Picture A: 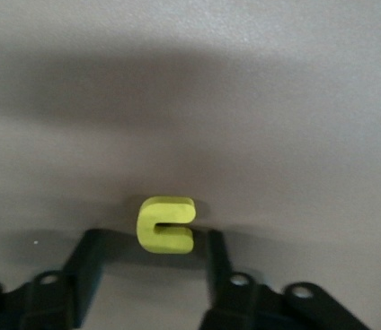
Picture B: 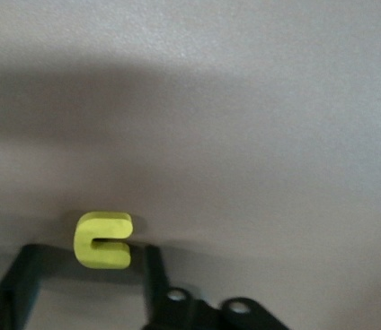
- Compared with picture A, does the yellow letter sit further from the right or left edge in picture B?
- right
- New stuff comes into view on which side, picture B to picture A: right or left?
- left
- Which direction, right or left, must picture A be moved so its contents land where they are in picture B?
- left
